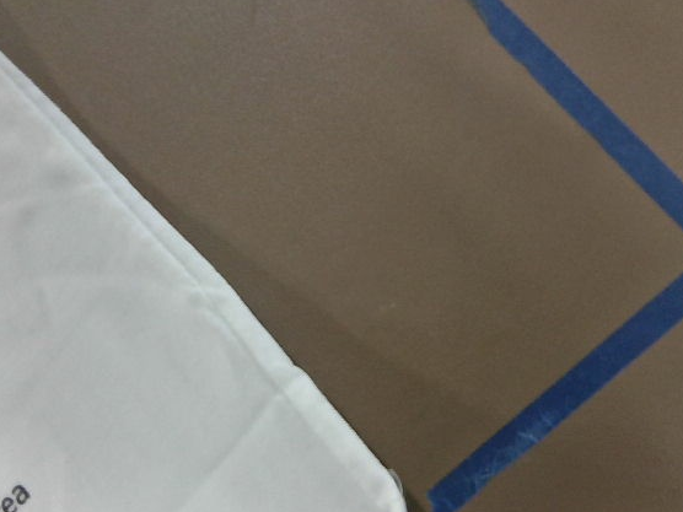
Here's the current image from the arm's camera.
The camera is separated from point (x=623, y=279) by 17.7 centimetres.
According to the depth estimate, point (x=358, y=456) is 17.6 centimetres from the camera.
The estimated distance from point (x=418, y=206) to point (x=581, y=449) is 9.2 centimetres.
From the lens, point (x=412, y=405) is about 18.5 centimetres away.
